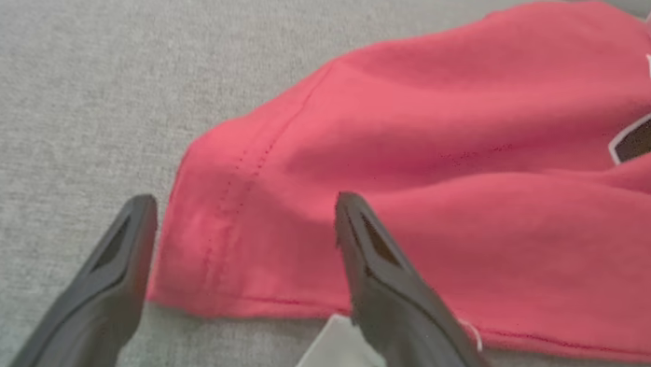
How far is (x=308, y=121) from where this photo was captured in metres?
0.13

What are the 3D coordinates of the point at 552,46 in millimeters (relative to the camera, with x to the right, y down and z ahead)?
(96, -59, 212)

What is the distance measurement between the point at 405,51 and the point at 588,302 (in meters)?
0.10

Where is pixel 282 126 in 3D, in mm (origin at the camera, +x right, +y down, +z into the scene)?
(-12, -16, 127)

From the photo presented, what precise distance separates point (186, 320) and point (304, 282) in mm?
32

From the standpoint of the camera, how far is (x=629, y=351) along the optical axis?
0.14m

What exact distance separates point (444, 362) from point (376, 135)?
7.8cm

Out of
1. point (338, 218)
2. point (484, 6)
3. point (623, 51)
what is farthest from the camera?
point (484, 6)

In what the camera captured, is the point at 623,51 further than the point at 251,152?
Yes

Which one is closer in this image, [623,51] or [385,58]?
[385,58]

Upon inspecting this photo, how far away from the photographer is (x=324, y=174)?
0.13 m

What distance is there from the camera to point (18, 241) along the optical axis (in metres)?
0.11

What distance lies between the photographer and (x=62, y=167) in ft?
0.42

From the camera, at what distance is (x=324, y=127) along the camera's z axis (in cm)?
12.9

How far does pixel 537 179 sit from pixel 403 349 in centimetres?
9.4

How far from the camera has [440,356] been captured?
72mm

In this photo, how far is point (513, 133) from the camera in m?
0.17

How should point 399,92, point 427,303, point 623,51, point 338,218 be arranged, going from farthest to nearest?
point 623,51 → point 399,92 → point 338,218 → point 427,303

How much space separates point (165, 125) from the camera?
0.498ft

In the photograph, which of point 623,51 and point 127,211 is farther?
point 623,51

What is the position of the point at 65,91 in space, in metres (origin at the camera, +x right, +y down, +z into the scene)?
(-0.092, -0.033, 0.150)

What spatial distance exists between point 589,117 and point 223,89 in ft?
0.46

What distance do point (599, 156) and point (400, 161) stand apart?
0.312 ft
